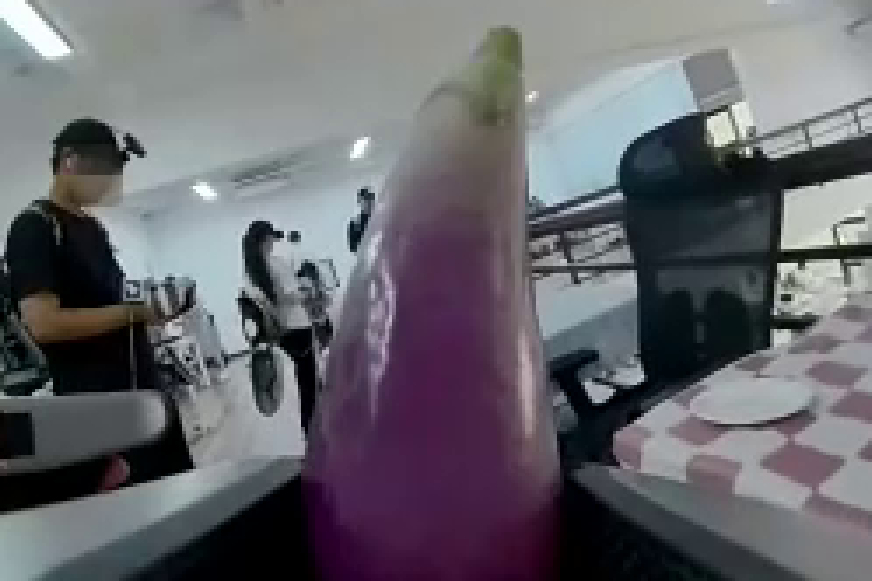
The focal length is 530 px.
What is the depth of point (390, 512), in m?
0.09
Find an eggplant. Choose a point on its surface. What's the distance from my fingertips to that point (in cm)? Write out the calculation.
Where the fingertips would meet: pixel (410, 463), depth ≈ 10.7 cm
Eggplant: pixel (436, 456), depth ≈ 9.0 cm
Forward = object depth - fingertip depth = 9.0 - 10.7 = -1.7 cm
Right of the fingertips ≈ 0.6 cm
Down from the fingertips ≈ -1.0 cm
Total distance = √(forward² + right² + down²) = √((-1.7)² + 0.6² + (-1.0)²) = 2.1 cm
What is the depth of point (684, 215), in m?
1.21
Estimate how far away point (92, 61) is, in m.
3.94
